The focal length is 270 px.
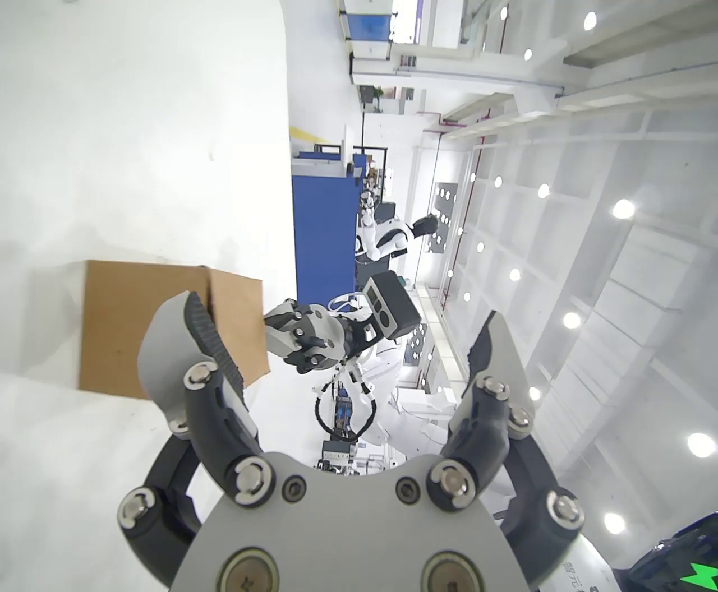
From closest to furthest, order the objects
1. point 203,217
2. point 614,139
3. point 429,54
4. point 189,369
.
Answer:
point 189,369, point 203,217, point 614,139, point 429,54

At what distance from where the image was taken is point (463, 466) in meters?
0.064

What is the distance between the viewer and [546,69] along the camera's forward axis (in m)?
4.201

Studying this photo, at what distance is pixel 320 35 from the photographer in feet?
10.538

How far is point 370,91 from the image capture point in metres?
6.165

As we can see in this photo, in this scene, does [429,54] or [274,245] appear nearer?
[274,245]

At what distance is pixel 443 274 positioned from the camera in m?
7.446

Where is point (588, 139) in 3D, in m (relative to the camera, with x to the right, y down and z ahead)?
(3.952, -2.710, 4.128)

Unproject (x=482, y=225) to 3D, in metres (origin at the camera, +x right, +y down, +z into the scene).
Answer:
(3.354, -1.967, 6.681)

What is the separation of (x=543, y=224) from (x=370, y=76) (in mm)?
4449

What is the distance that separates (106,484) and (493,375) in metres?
0.259

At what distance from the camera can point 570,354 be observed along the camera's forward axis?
4.480m

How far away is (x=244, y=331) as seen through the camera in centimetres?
19.5

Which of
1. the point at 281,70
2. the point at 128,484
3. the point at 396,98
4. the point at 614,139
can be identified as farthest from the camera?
the point at 396,98

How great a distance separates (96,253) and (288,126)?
0.445 metres

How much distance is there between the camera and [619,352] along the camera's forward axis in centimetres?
374.2

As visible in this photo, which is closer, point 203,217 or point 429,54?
point 203,217

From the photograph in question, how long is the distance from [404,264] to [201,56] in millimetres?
7372

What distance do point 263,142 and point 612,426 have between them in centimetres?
581.0

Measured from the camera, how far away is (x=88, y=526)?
6.25 inches

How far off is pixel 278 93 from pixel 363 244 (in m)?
1.951

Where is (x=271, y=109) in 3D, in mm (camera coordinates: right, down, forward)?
(-123, -306, 412)

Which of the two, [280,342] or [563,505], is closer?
[563,505]
